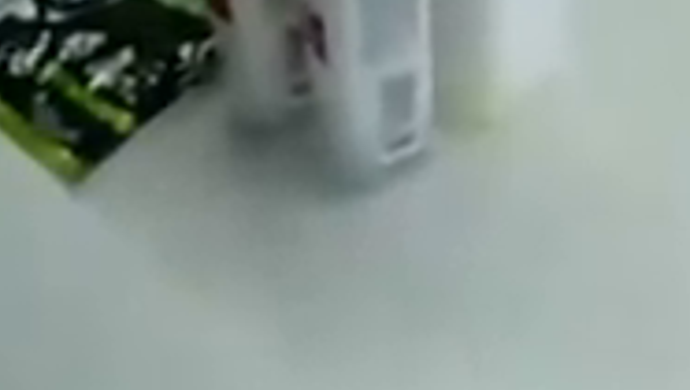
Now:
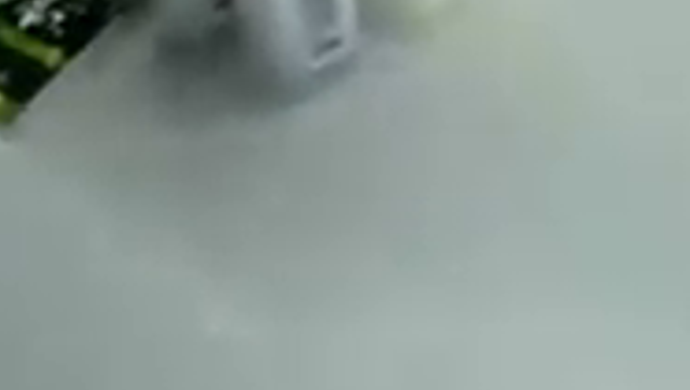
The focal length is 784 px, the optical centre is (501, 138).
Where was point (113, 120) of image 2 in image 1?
[185, 193]
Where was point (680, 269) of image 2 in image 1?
out of view
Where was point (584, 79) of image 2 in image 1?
[644, 186]
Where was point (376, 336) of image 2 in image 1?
out of view
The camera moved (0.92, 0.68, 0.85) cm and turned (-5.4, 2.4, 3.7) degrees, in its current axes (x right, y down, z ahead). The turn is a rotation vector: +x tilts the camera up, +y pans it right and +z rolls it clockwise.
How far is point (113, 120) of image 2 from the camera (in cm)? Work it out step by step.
Same point in image 1: (185, 193)
Lens distortion: too large to triangulate
Depth: about 20.6 cm
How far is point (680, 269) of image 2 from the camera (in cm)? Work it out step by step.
Same point in image 1: out of view, so can't triangulate
Depth: about 18.2 cm
